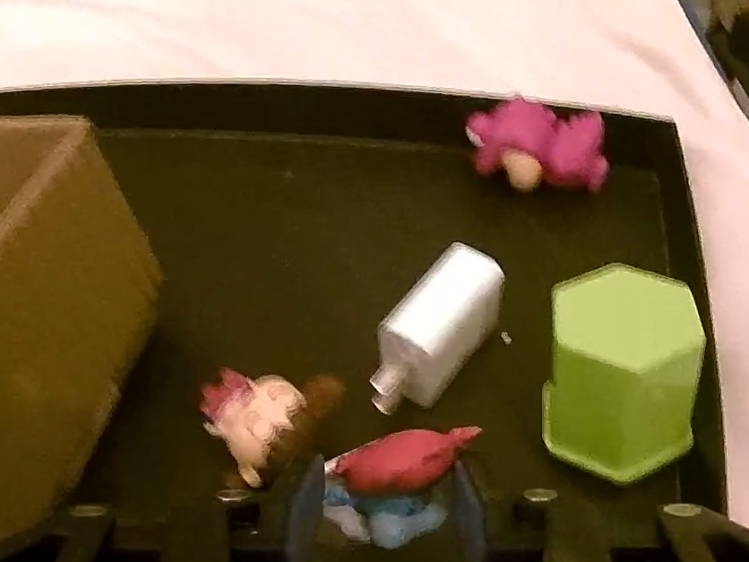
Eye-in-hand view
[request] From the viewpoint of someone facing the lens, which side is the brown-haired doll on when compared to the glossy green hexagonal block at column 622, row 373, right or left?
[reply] right
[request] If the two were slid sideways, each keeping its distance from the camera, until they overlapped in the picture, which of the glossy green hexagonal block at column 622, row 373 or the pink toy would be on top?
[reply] the glossy green hexagonal block
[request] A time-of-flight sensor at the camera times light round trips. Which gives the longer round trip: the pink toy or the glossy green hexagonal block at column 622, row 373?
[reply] the pink toy
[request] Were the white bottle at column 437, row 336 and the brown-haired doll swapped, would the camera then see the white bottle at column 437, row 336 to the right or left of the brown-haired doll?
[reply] left
